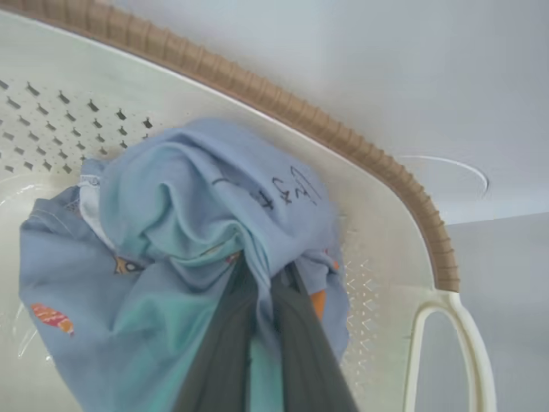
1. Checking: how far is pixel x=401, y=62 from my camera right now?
10.7 cm
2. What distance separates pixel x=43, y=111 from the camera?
12.4 cm
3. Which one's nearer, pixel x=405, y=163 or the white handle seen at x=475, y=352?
The white handle seen at x=475, y=352
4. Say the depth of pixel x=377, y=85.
12.2 cm
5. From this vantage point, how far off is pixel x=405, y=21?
9.0 cm
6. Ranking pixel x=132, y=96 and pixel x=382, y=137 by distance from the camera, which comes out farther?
Pixel x=382, y=137
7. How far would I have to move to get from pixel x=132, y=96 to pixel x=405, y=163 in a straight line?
16.8 cm
